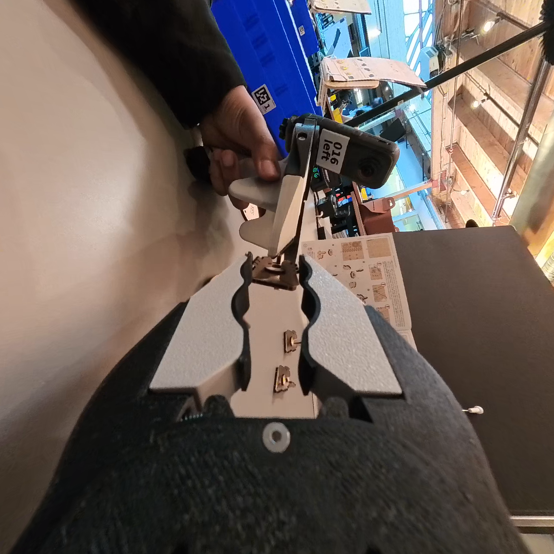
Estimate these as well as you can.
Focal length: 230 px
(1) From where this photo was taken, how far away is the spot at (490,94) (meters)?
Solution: The spot at (490,94) sits 4.289 m from the camera.
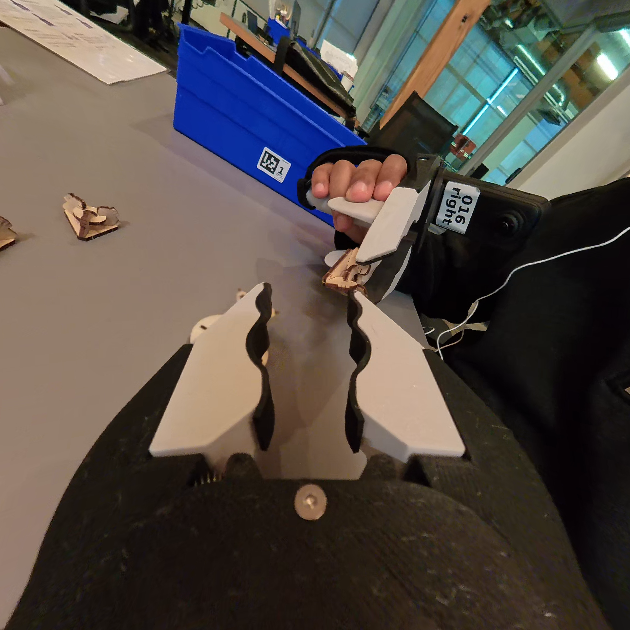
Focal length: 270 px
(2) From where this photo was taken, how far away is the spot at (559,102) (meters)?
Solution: The spot at (559,102) sits 3.386 m from the camera.
